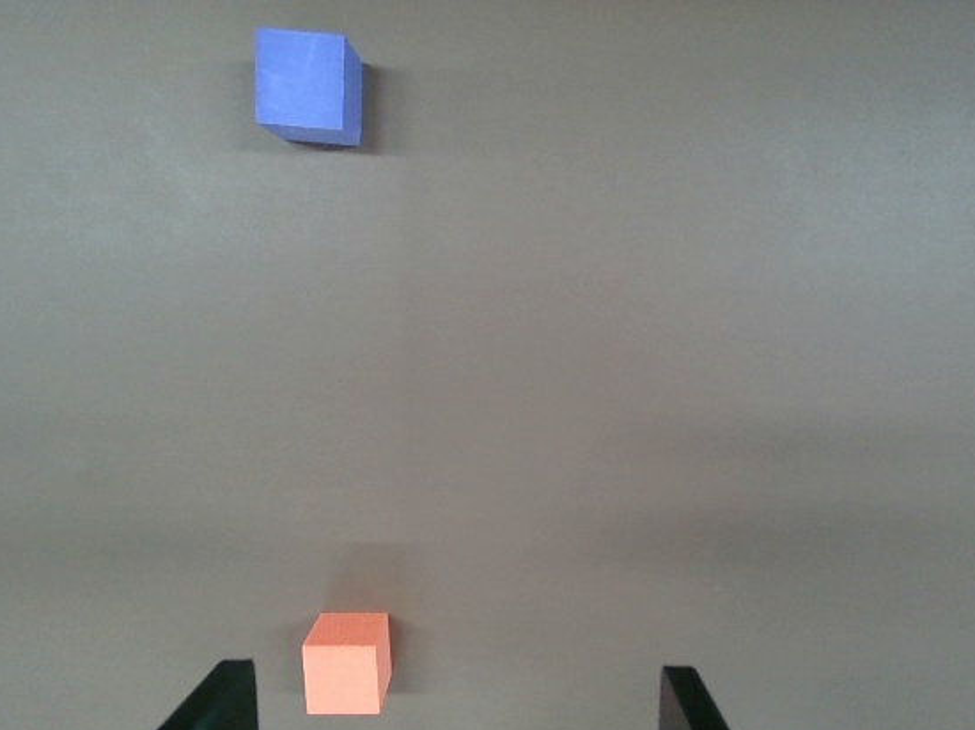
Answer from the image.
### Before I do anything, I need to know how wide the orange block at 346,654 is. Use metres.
0.072 m

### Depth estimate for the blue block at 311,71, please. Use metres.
0.458 m

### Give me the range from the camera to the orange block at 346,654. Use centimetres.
55.6 cm

